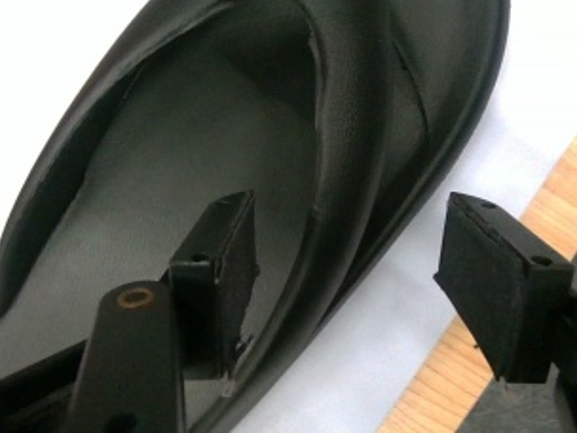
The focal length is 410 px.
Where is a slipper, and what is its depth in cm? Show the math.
Position in the image: (291, 88)
Opposite edges: (97, 70), (370, 263)
Apparent span = sqrt((370 - 97)^2 + (263 - 70)^2) = 334 px
True span: about 10.3 cm
Depth = focal length * true span / apparent span = 410 * 10.3 / 334 = 12.6 cm
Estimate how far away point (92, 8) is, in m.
0.161
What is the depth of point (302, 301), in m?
0.095
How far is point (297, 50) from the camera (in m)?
0.130
